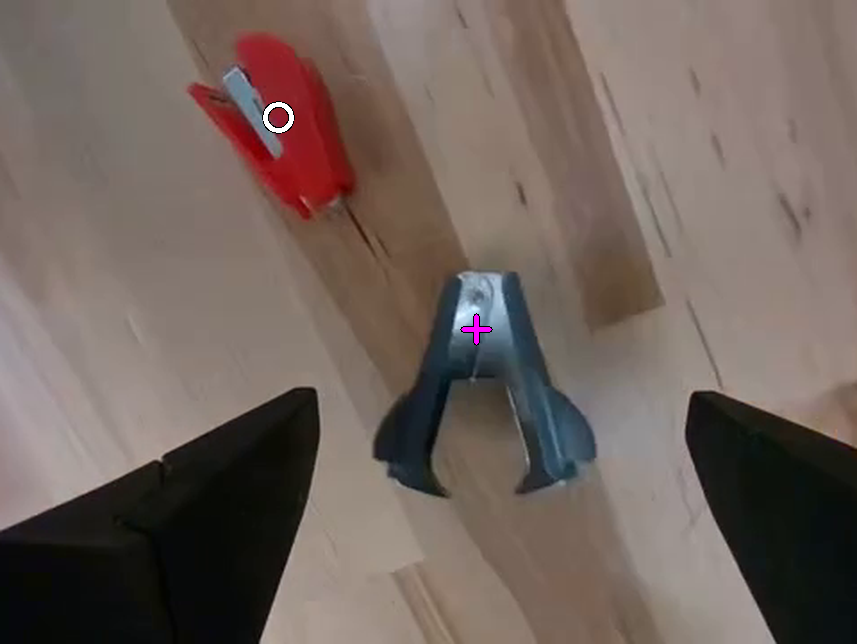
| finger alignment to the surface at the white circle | left by 5.1 centimeters; up by 5.5 centimeters |
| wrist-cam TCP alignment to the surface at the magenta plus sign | left by 0.5 centimeters; up by 0.6 centimeters |
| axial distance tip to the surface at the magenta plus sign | 3.7 centimeters |
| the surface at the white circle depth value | 13.2 centimeters |
